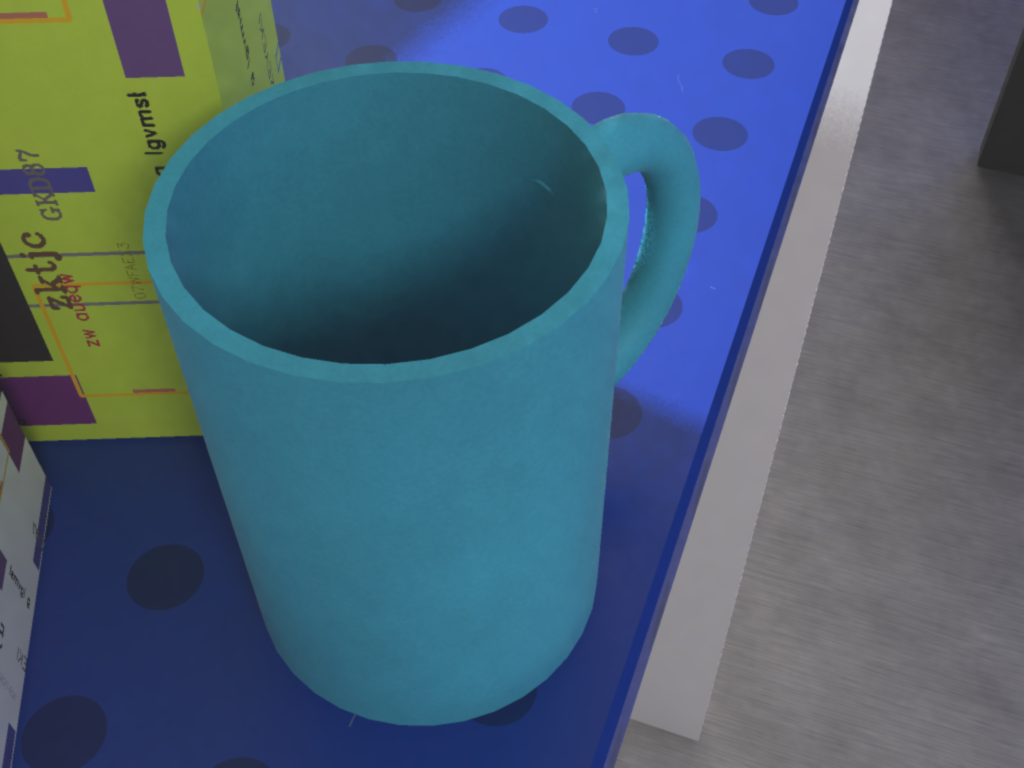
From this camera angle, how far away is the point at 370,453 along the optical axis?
15.3 centimetres

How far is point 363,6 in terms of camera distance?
0.368 meters

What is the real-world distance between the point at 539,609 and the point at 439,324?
5.9cm

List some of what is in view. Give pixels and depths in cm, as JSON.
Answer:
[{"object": "mug", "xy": [442, 465], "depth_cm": 15.6}]

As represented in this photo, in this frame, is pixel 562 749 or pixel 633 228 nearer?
pixel 562 749

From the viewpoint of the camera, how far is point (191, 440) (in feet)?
0.843

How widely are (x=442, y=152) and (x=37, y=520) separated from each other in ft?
0.372

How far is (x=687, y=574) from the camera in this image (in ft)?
2.776

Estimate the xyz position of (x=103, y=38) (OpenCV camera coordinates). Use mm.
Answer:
(-63, -53, 183)

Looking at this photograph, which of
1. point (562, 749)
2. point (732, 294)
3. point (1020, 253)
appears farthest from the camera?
point (1020, 253)

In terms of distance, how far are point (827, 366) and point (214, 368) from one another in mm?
1219

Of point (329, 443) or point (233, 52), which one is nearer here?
point (329, 443)

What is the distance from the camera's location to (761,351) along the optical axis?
0.659 m

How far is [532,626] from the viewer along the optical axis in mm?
201

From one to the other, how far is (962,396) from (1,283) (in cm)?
120.6

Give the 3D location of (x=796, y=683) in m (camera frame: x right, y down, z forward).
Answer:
(0.254, 0.267, 1.062)

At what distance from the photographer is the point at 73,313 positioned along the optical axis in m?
0.227

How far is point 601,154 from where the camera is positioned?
6.71 inches
